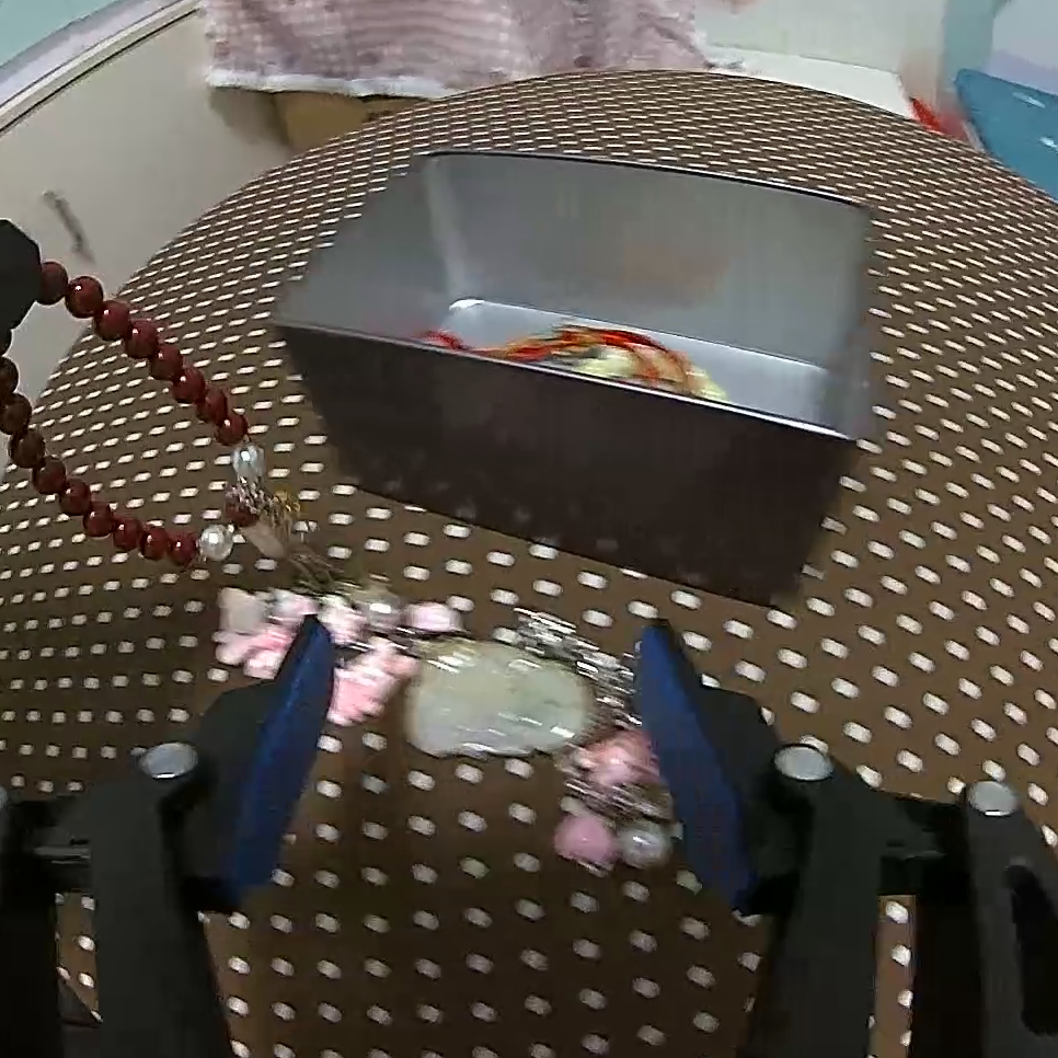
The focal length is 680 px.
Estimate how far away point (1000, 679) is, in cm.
13.6
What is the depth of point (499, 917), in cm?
12.9
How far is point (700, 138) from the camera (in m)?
0.333
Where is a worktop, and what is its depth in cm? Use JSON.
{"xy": [976, 605], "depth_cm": 15.3}
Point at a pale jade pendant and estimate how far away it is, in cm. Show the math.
Position in the image: (495, 709)
Edges: (405, 699), (594, 699)
Span in the image = 594 - 405 = 189 px
Physical span ≈ 4.6 cm
Depth = focal length · physical span / span in the image = 680 · 4.6 / 189 = 16.6 cm
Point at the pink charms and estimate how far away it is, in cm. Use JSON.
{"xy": [366, 686], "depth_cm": 16.7}
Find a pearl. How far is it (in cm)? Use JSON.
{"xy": [643, 844], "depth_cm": 12.8}
